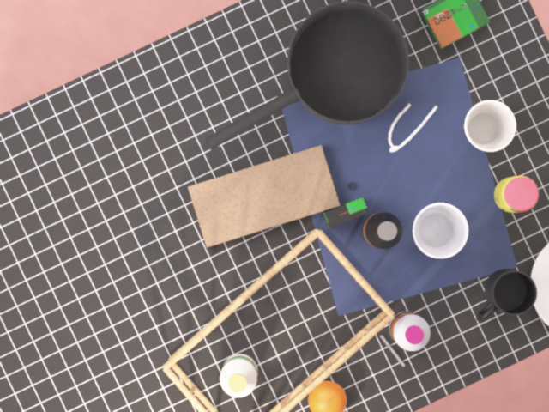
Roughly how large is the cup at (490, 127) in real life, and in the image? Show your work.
Physical size ≈ 8.4 cm
Edges: (490, 100), (490, 151)
Size in the image = 151 − 100 = 51 px
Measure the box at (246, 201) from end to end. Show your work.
Physical size ≈ 23.3 cm
Edges: (198, 216), (330, 175)
Size in the image = √((330 − 198)² + (216 − 175)²) = 138 px
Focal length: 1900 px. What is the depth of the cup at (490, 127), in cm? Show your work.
Depth = focal length × physical size / size in the image = 1900 × 8.4 / 51 = 312.9 cm
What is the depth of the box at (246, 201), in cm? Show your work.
Depth = focal length × physical size / size in the image = 1900 × 23.3 / 138 = 320.8 cm
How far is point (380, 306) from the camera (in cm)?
321.5
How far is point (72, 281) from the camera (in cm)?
322.6
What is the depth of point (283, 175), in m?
3.193
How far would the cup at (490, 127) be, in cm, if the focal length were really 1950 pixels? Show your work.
Depth = focal length × physical size / size in the image = 1950 × 8.4 / 51 = 321.2 cm
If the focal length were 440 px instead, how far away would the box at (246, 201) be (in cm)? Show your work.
Depth = focal length × physical size / size in the image = 440 × 23.3 / 138 = 74.3 cm
